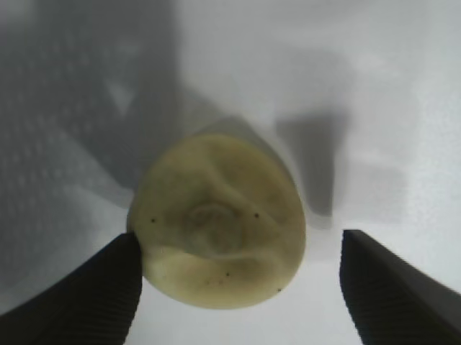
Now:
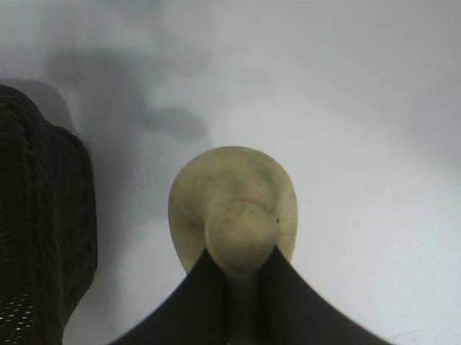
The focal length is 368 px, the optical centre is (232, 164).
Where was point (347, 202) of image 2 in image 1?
[429, 218]
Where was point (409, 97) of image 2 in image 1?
out of view
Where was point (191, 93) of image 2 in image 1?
out of view
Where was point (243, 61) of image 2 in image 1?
out of view
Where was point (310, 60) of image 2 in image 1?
out of view
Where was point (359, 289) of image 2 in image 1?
out of view
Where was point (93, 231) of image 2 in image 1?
out of view
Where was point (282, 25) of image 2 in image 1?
out of view
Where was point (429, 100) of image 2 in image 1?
out of view
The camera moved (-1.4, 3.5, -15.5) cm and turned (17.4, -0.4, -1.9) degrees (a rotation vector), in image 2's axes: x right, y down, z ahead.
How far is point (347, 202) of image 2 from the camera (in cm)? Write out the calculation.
Same point in image 1: (429, 218)
Lens distortion: small
Corrected for the turn = (429, 218) rotated by (-17.4, 0.4, 1.9) degrees = (449, 350)
Disparity in y = 350 - 202 = 148 px
Pixels from centre = 350 - 164 = 186 px
Depth = (focal length * move down - pixels from centre * move ahead) / disparity = (368 * 3.5 - 186 * (-15.5)) / 148 = (1288 - (-2883)) / 148 = 4171 / 148 = 28.2 cm
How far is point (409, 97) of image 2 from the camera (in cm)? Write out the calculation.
Same point in image 1: out of view, so can't triangulate
Depth by eye ≈ 28.1 cm
